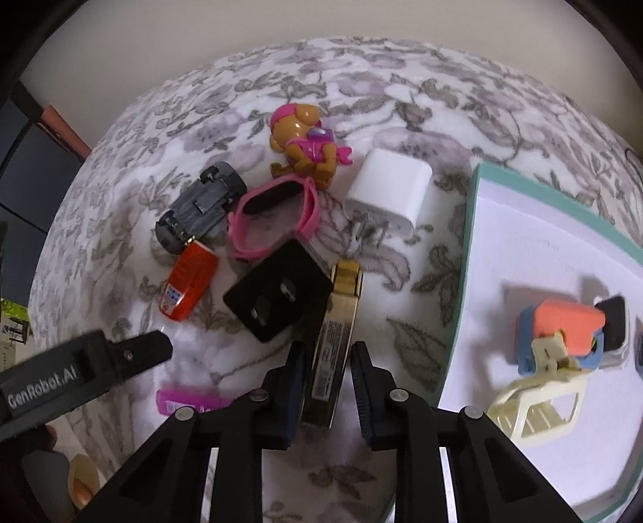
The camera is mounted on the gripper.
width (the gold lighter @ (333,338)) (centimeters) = 1.5
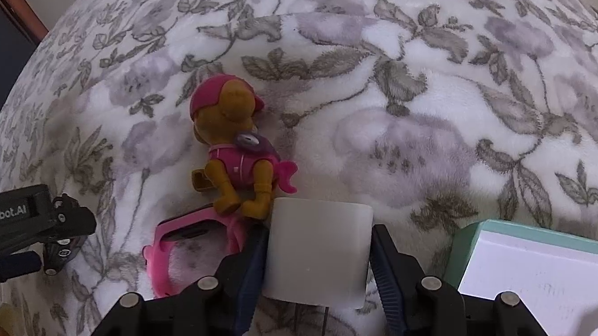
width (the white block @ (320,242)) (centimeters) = 3.9
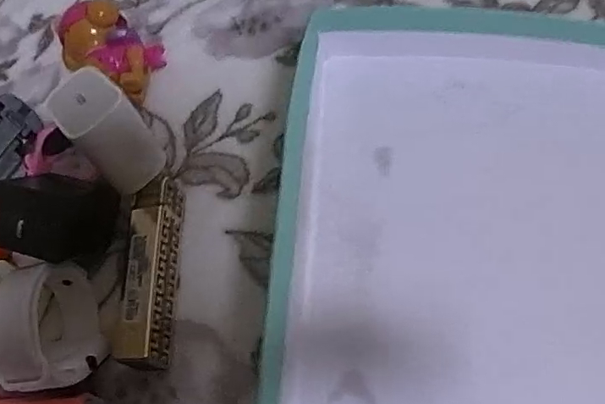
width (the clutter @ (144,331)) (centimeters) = 2.3
